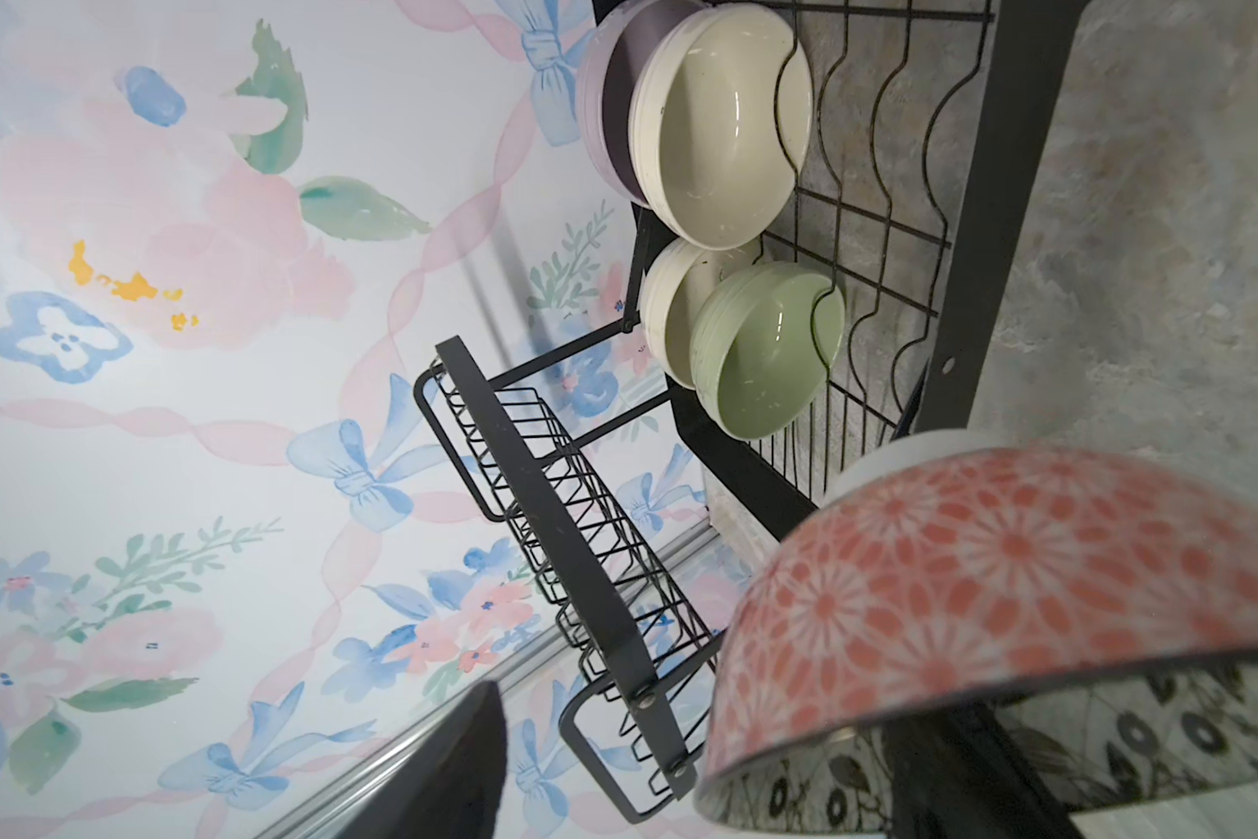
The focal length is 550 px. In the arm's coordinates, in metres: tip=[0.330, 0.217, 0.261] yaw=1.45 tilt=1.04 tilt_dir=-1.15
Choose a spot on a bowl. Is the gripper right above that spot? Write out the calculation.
Bowl: at (1059, 574)
Going straight down, the gripper lands at: (736, 692)
Error right in the image ≈ 0.017 m
Error up in the image ≈ 0.041 m
Image right, in the arm's axes = (cos(yaw), sin(yaw)) = (cos(1.45), sin(1.45)) = (0.121, 0.993)
Image up, in the arm's axes = (-sin(yaw), cos(yaw)) = (-0.993, 0.121)
Move = error right · image right + error up · image up = 0.017 · (0.121, 0.993) + 0.041 · (-0.993, 0.121) = (-0.039, 0.022) m
New position = tip + move = (0.330, 0.217) + (-0.039, 0.022) = (0.291, 0.239) m
Distance to move = √((-0.039)² + 0.022²) = 0.045 m
Lined up (within 0.02 m)? 0.045 ≥ 0.02, so no
